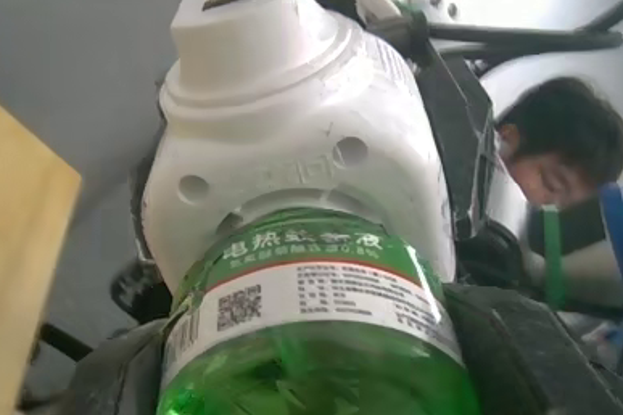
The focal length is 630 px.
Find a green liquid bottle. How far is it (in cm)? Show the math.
Pixel: (314, 383)
Endpoints: (163, 368), (464, 368)
Apparent size = 464 - 163 = 301 px
Real size ~ 3.8 cm
Distance = focal length * real size / apparent size = 630 * 3.8 / 301 = 8.0 cm
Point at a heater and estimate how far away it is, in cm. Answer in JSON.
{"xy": [287, 126], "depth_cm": 9.7}
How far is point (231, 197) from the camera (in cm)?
10.3
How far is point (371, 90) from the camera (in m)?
0.10
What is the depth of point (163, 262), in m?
0.11
